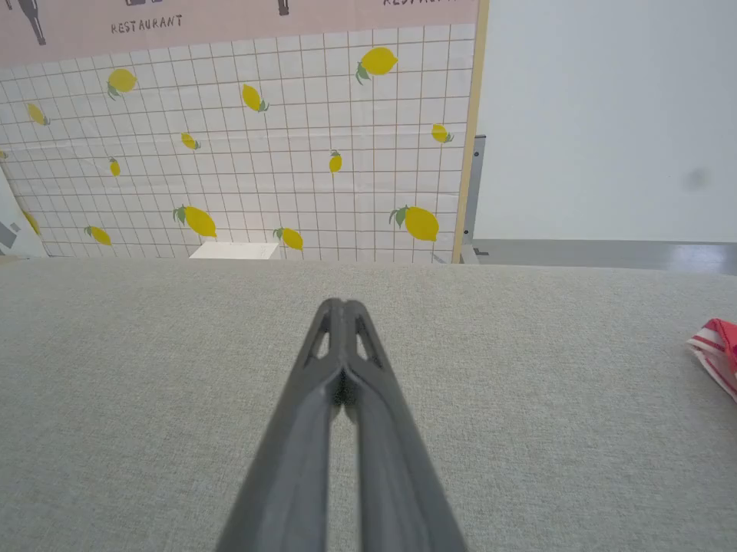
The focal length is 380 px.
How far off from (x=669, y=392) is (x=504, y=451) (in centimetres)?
13.6

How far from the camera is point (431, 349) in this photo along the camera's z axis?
0.319 metres

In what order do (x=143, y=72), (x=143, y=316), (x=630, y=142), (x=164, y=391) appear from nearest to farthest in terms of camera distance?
(x=164, y=391)
(x=143, y=316)
(x=143, y=72)
(x=630, y=142)

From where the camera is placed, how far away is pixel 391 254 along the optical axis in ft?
3.281

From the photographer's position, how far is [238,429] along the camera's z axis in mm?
252

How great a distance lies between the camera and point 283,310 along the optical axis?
0.370 meters

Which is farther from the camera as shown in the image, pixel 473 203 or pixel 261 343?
pixel 473 203

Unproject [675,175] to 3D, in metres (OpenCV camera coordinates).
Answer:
(0.767, -0.253, 1.009)

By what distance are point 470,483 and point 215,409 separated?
0.572 ft

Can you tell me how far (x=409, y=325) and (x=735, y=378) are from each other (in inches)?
8.84

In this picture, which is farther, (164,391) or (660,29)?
(660,29)

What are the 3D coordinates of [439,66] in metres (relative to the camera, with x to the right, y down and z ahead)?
(0.143, -0.424, 0.779)

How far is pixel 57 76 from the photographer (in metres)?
0.833

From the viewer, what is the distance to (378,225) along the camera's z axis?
0.967m

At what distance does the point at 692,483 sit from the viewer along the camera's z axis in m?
0.224

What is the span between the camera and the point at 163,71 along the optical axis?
81.5 centimetres

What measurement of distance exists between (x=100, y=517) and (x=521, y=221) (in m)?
1.116

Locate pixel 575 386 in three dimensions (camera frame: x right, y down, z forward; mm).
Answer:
(147, 79, 286)

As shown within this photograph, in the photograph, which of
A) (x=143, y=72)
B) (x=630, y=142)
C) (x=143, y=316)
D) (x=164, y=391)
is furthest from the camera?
(x=630, y=142)

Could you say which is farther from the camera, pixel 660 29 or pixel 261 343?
pixel 660 29

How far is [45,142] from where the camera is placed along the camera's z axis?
0.927m

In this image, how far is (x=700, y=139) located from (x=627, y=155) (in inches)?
6.26

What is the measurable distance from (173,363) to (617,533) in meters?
0.311
